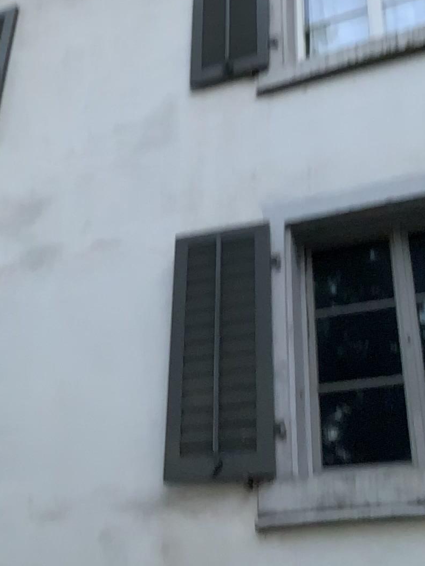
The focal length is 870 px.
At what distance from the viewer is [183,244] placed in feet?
15.8

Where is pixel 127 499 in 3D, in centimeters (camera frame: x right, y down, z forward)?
(-42, 106, 434)

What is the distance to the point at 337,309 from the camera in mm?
4594

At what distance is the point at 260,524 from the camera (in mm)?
3951

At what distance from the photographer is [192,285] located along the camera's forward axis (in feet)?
15.3

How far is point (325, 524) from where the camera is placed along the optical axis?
12.6 ft

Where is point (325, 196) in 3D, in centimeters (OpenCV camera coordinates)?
(61, -47, 471)

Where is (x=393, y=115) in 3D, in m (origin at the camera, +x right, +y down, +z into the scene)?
(1.00, -0.92, 4.79)

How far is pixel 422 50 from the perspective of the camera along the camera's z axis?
4.90 m

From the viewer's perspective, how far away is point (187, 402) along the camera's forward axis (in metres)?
4.35

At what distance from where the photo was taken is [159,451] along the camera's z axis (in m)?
4.36

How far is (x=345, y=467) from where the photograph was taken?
13.5 feet
